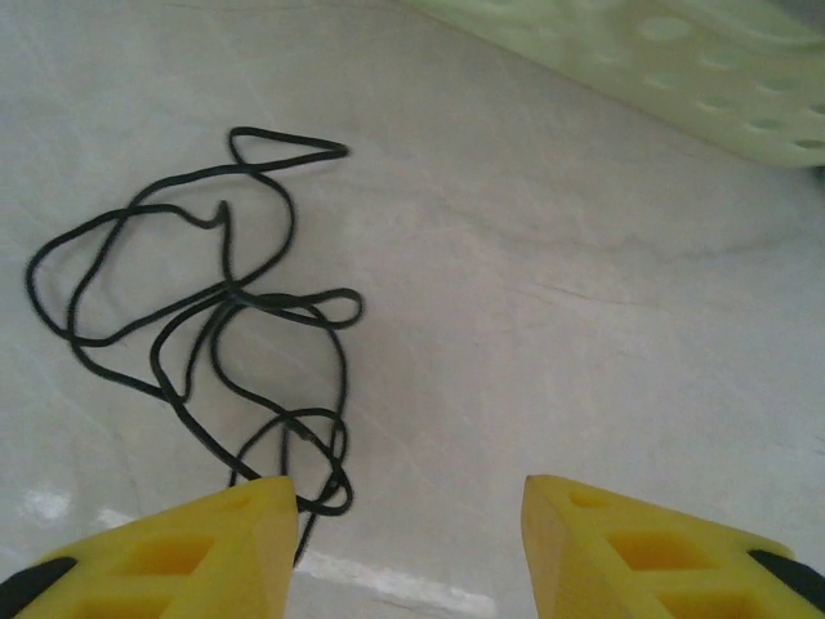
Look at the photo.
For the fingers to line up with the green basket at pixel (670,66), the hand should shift two inches to the right.
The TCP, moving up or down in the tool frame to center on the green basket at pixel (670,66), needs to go three inches up.
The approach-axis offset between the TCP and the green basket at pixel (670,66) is two inches.
